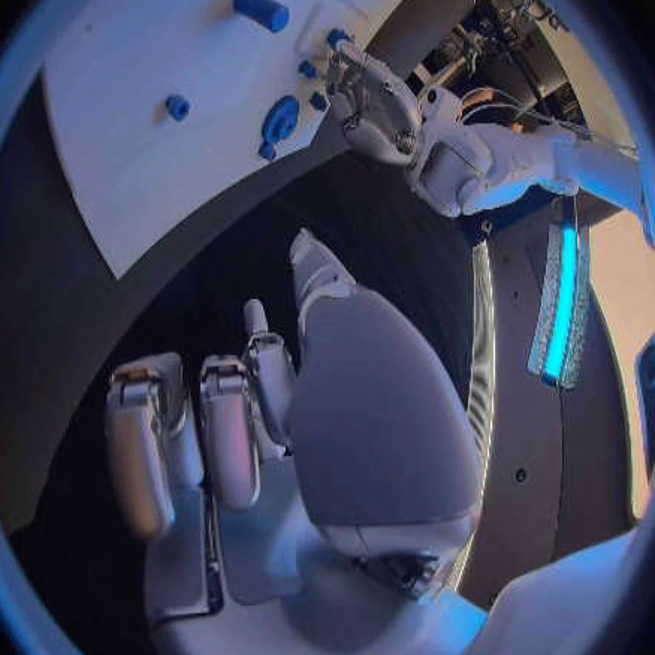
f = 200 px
distance from camera to the spot at (x=260, y=192) in inches?
About 14in.
If you measured from the camera, would the spot at (x=458, y=361) or the spot at (x=190, y=235) be closer?
The closer one is the spot at (x=190, y=235).
What's the z-distance of the spot at (x=153, y=190) from the camera in inches?
About 5in.
How far is it from the spot at (x=153, y=263) over to the spot at (x=260, y=192) in inches?
approx 9in
Along the viewing direction, how far away is the spot at (x=290, y=117) in inches?
About 8in.
Along the viewing direction, how far away is the spot at (x=153, y=263) in inches?
Somewhere near 8in.
Can you tell how far the spot at (x=163, y=247) is from the camera in inches?
8in, roughly.
